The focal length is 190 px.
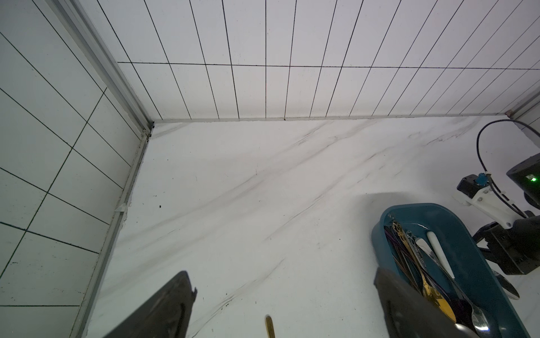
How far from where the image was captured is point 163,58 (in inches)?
16.04

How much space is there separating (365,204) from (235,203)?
28.4cm

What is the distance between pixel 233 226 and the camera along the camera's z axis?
371 millimetres

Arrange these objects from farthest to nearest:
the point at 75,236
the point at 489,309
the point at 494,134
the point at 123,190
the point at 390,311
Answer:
the point at 494,134 > the point at 123,190 > the point at 75,236 > the point at 489,309 > the point at 390,311

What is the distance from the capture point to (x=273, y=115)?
548 millimetres

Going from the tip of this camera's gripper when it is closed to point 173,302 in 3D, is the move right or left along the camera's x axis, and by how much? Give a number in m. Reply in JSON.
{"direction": "left", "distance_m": 0.045}

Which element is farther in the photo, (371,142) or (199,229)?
(371,142)

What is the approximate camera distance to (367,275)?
0.348m

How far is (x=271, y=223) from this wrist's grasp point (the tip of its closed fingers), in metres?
0.290

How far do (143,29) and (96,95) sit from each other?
15.6cm

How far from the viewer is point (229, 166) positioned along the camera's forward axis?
441mm

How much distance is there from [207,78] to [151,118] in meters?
0.202

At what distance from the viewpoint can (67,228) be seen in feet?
1.033

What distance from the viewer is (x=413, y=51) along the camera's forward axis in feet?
1.491

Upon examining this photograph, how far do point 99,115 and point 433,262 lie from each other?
2.333 ft

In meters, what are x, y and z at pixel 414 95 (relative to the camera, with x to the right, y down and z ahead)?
(0.398, -0.203, 0.552)

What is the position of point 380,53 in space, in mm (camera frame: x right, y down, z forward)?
(244, -258, 450)

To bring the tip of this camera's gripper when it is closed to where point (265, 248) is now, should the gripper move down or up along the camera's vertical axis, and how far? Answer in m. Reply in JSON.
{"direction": "down", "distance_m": 0.089}

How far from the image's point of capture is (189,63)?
42.0 cm

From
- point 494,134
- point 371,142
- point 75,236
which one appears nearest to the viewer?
point 75,236

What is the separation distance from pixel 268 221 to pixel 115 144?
0.378 metres

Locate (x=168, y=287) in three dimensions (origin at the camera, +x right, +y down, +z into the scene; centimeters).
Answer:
(-4.6, 4.7, 8.0)

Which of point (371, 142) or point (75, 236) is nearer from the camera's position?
point (75, 236)

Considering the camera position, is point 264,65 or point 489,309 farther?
point 264,65

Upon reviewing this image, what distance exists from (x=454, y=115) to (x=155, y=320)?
87.1 cm

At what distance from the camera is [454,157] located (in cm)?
51.6

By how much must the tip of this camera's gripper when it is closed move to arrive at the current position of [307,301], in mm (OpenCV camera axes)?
(49, 158, 223)
